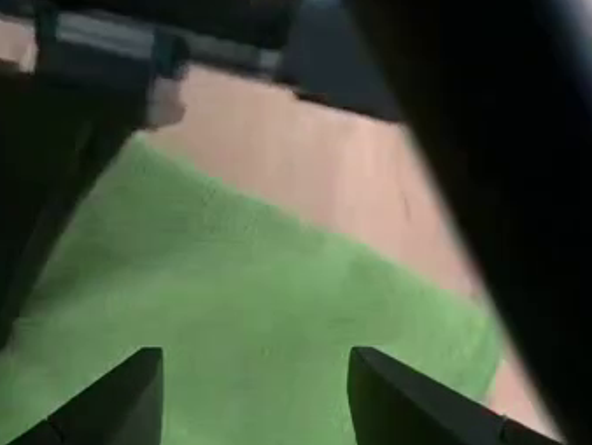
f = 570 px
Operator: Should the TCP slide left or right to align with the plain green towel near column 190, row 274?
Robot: Relative to my fingers, the plain green towel near column 190, row 274 is on my left.
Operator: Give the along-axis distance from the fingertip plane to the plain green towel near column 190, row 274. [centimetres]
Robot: The fingertips would draw level with the plain green towel near column 190, row 274 after a forward move of 7.1 centimetres.
